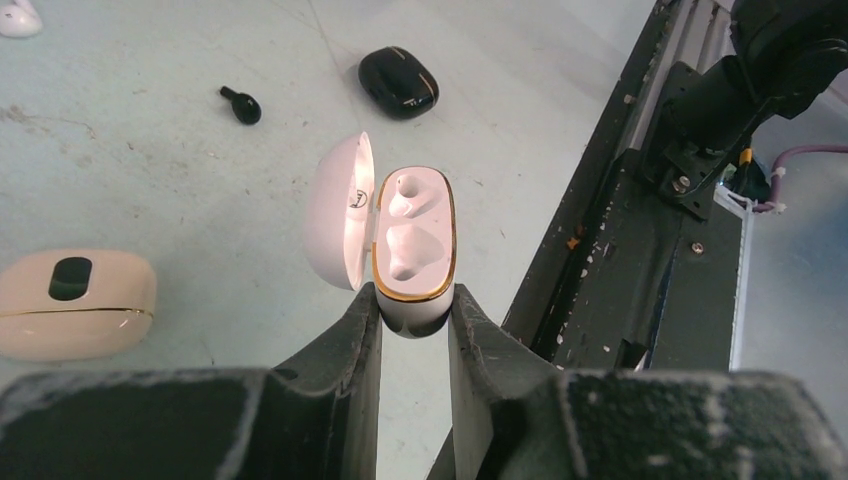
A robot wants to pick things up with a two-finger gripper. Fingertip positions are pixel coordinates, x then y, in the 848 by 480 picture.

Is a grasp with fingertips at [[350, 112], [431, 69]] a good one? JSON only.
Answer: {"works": true}

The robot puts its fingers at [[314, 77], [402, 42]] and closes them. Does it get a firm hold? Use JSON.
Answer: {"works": false, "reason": "slips"}

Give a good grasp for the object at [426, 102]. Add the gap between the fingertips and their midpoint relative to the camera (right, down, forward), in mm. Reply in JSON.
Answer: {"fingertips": [[336, 71], [451, 110]], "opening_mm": 83, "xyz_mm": [-22, -103, 296]}

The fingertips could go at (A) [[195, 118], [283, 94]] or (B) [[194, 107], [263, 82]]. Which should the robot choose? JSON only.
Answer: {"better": "A", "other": "slips"}

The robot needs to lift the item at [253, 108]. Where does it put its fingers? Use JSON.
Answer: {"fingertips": [[221, 116], [263, 101]]}

